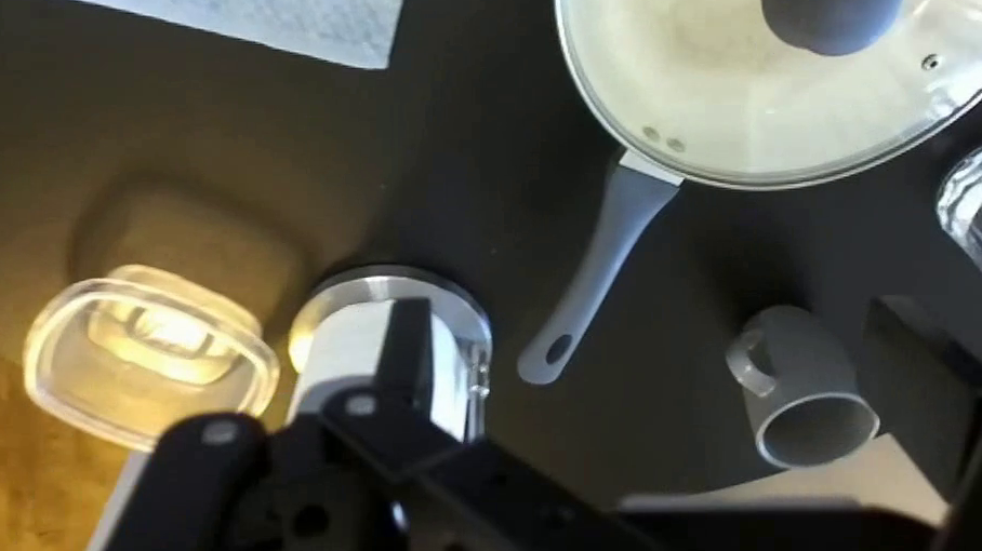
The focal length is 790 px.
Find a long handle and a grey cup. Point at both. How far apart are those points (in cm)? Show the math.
Long handle: at (609, 263), depth ≈ 50.8 cm
Grey cup: at (807, 380), depth ≈ 54.3 cm
Offset across the image ≈ 16.2 cm
Depth offset = 54.3 − 50.8 = 3.5 cm
Distance = √(offset across the image² + depth offset²) = √(16.2² + 3.5²) = 16.6 cm
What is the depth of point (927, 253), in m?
0.601
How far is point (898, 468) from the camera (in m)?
0.764
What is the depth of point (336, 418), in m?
0.112
